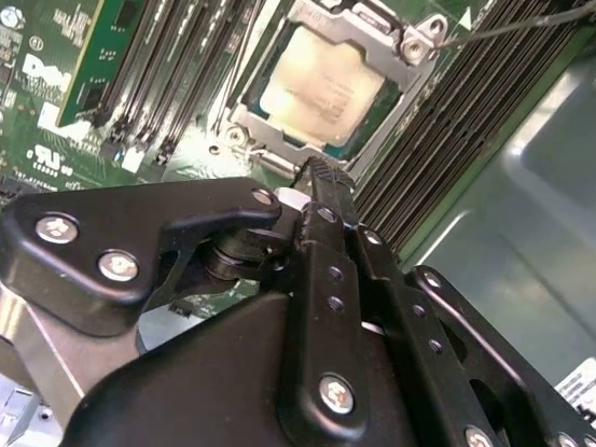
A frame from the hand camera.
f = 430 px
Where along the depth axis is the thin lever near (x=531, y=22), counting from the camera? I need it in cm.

17.4 cm.

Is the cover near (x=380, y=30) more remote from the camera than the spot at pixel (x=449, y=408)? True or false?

True.

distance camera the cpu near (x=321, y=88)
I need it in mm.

178 mm.

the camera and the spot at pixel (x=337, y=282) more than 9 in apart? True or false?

False.

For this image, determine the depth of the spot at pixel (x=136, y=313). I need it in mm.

69 mm.

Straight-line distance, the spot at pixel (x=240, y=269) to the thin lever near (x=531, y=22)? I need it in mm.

160 mm.

